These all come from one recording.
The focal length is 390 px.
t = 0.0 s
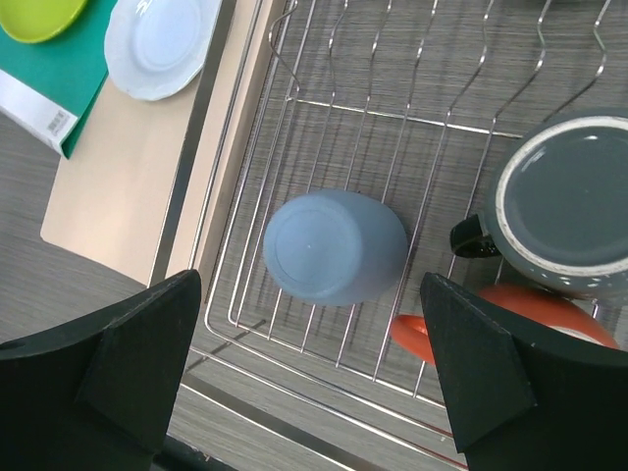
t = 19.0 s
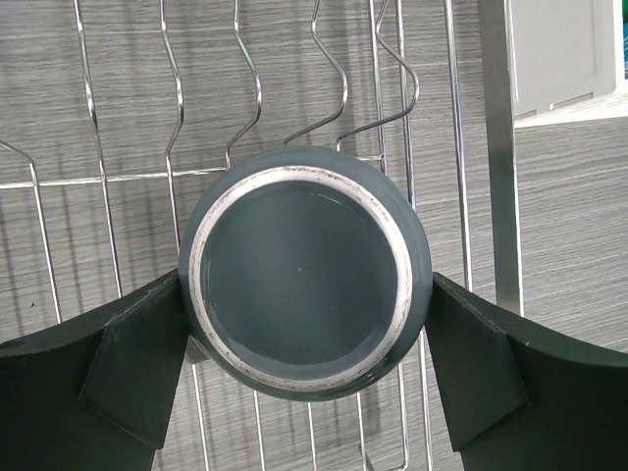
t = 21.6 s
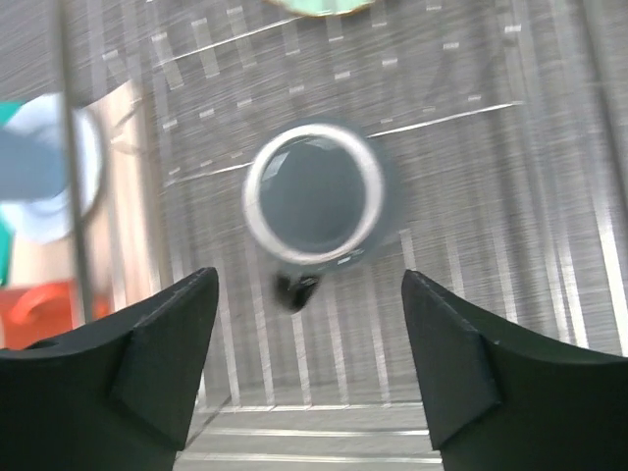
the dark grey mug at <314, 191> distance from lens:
20.0 cm
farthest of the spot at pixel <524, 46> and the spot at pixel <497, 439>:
the spot at pixel <524, 46>
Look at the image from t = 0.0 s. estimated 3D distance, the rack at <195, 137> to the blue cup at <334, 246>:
12.6 cm
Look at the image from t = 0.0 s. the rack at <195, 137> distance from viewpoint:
24.7 cm
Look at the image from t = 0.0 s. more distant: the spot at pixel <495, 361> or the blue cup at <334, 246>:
the blue cup at <334, 246>
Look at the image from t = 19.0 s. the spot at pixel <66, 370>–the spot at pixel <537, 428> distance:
8.7 cm
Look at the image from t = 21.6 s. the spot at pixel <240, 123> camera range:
33.9 cm
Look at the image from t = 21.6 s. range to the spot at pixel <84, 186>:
36.0 cm
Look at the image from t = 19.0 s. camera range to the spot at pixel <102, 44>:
20.5 cm
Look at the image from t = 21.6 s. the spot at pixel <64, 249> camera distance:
38.7 cm
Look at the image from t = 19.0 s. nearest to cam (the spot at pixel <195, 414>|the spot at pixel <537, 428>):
the spot at pixel <537, 428>
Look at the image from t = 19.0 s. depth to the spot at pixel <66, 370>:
6.9 cm
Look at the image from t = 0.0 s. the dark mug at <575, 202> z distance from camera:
16.6 cm
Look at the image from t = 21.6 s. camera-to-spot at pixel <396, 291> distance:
29.3 cm
